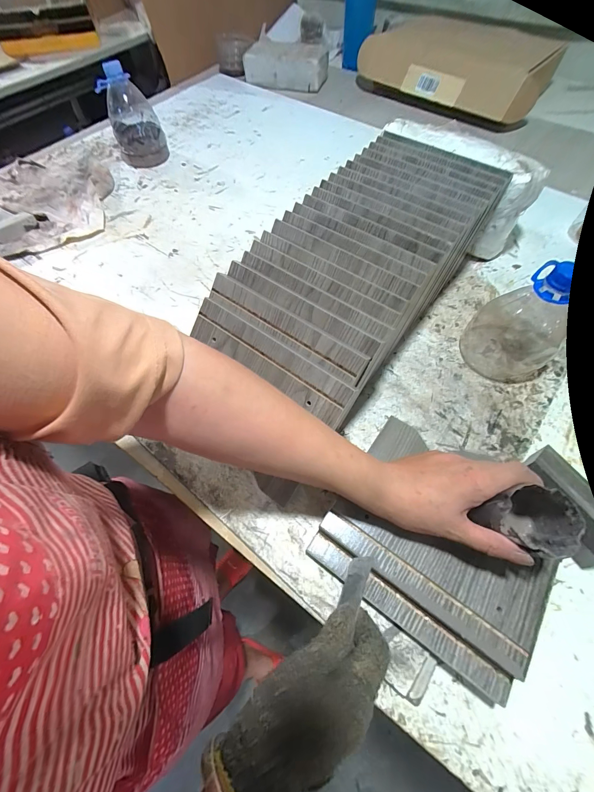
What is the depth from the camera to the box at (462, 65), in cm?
72.4
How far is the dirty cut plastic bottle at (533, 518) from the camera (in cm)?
27.2
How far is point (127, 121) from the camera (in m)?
0.590
